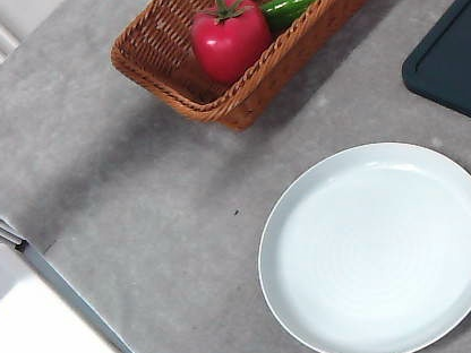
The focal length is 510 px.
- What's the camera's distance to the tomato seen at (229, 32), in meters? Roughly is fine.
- The camera is 0.46 meters from the tomato seen at (229, 32).
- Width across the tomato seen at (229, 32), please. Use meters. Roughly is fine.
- 0.07 meters or so.
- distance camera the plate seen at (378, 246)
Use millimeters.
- I'd estimate 407 millimeters.
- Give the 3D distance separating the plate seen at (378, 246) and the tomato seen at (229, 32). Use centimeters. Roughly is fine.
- Best guess: 23 centimeters.
